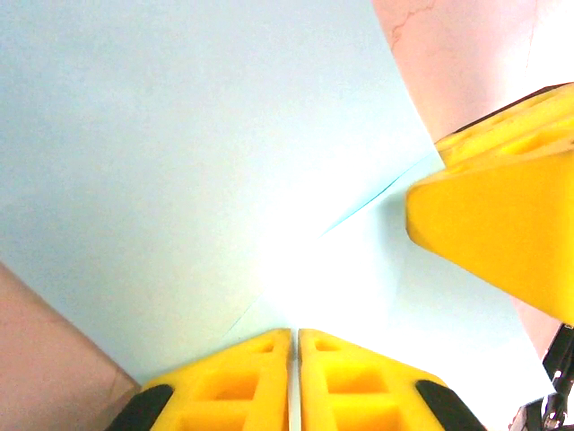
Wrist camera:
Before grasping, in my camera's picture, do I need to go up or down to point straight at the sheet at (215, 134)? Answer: up
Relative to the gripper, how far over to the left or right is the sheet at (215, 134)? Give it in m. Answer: 0.017 to the left
